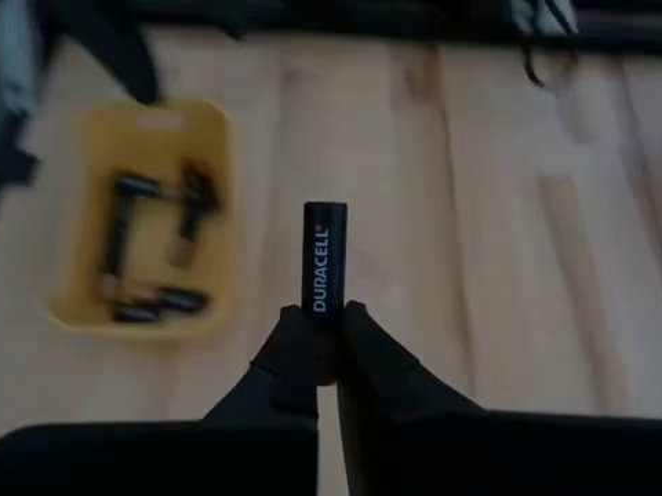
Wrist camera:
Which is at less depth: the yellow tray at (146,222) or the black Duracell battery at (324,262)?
The black Duracell battery.
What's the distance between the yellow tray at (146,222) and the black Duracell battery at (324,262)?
About 23.2 centimetres.
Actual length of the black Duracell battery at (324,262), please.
About 2.7 centimetres.
